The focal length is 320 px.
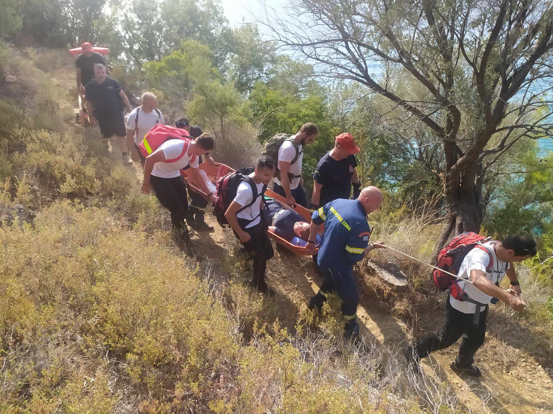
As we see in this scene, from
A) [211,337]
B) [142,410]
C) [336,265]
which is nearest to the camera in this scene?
[142,410]

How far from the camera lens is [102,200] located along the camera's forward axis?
463cm

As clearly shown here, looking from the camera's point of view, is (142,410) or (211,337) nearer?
(142,410)

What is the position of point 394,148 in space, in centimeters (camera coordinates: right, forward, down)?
(411, 1110, -203)

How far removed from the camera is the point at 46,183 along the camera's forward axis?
4570 millimetres

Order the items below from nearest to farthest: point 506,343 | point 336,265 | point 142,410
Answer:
point 142,410 < point 336,265 < point 506,343

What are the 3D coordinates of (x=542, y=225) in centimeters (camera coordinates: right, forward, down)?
(836, 1000, 57)

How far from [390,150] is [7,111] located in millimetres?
10363

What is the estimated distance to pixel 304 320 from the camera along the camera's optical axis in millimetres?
3215

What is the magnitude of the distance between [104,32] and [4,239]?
53.9 ft

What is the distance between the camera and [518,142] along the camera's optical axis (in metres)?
8.99

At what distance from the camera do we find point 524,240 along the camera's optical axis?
235cm

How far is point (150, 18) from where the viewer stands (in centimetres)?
1622

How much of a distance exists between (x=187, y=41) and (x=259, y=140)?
512cm

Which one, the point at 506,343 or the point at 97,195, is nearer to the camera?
the point at 506,343

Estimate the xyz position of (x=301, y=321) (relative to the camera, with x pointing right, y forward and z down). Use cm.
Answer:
(25, 323, 117)

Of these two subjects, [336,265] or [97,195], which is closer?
[336,265]

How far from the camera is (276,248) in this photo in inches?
180

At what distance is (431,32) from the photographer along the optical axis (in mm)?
3896

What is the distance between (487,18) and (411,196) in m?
6.53

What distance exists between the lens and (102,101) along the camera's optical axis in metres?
5.29

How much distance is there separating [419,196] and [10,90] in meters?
11.4

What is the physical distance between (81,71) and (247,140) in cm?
354
